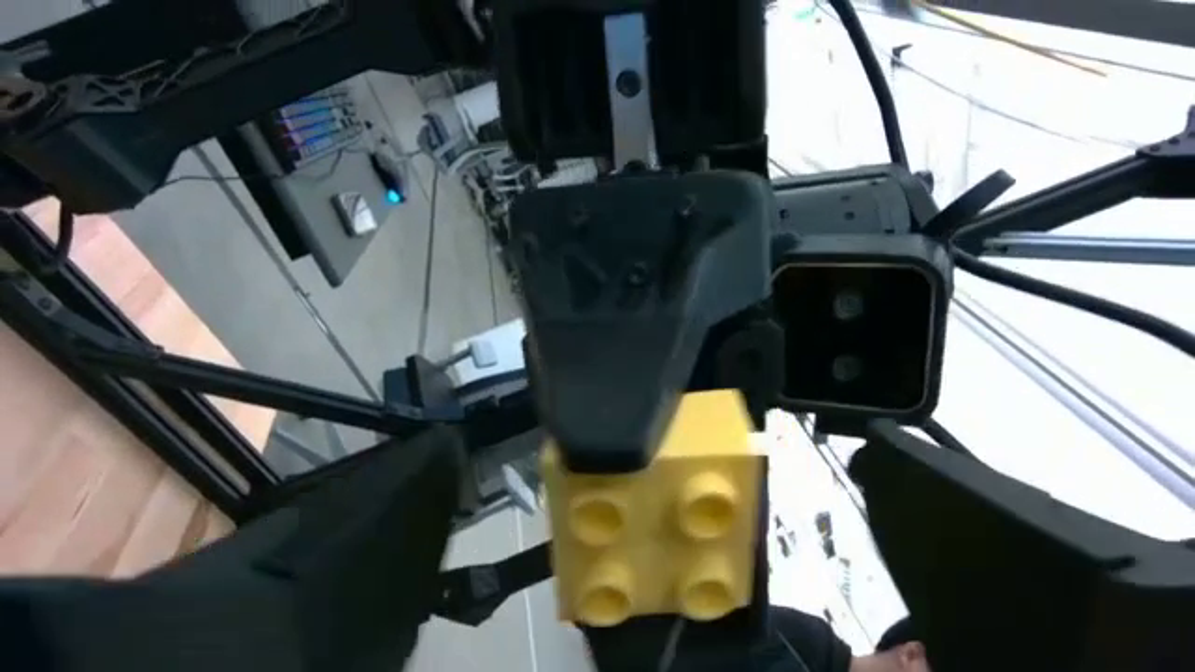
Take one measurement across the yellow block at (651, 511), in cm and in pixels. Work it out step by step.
Actual size ~ 3.1 cm
Edges: (552, 523), (759, 499)
Size in the image = sqrt((759 - 552)**2 + (523 - 499)**2) = 208 px
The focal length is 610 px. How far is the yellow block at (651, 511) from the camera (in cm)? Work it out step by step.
Depth = focal length * actual size / size in the image = 610 * 3.1 / 208 = 9.1 cm
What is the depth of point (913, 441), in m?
0.09
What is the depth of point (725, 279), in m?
0.13
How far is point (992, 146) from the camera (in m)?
2.57
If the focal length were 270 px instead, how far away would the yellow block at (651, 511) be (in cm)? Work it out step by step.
Depth = focal length * actual size / size in the image = 270 * 3.1 / 208 = 4.0 cm
